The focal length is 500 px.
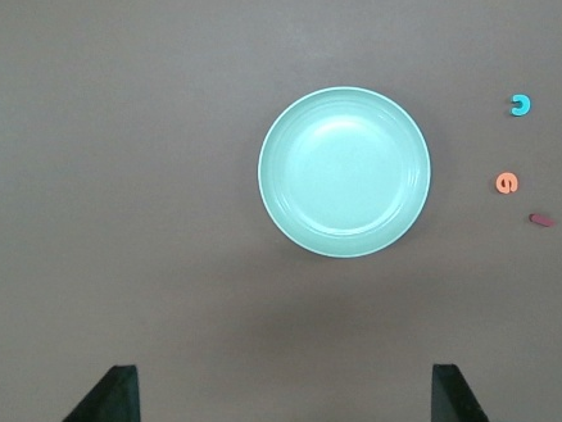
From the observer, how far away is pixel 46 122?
0.608 metres

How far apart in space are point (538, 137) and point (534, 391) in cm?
32.1

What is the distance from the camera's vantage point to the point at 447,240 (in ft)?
1.949

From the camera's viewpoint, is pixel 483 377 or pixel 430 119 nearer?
pixel 430 119

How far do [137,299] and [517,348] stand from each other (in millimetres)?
478

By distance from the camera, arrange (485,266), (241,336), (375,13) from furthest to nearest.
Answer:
(241,336) → (485,266) → (375,13)

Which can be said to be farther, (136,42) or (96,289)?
(96,289)

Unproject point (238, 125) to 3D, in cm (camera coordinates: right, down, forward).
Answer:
(-5.0, -10.2, 59.1)

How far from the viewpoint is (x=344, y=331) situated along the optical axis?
62.2cm

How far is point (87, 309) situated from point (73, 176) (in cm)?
16.7

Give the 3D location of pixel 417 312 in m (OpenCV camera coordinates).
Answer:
(0.170, 0.125, 0.611)

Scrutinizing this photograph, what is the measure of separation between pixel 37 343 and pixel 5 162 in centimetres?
23.0

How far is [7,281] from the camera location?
64.6 centimetres

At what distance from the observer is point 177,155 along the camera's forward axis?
1.977 feet

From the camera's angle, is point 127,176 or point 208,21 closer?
point 208,21

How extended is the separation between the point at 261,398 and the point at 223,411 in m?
0.051

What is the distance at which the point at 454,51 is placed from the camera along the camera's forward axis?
557 millimetres

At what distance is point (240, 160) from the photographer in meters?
0.598

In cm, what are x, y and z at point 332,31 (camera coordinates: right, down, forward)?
(6.0, -20.8, 56.4)

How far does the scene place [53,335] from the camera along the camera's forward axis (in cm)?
65.3

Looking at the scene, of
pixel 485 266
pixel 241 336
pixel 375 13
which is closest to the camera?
pixel 375 13

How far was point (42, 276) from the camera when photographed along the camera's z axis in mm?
641

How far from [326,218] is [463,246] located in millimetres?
172
